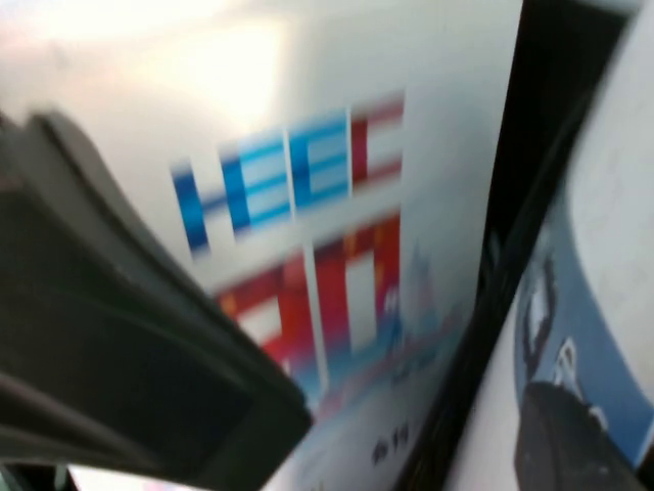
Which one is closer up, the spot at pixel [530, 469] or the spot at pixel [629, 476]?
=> spot at pixel [629, 476]
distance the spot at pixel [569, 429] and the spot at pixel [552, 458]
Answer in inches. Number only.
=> 0.3
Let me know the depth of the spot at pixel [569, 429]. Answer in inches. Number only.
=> 3.6
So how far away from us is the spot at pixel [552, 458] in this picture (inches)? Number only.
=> 3.4
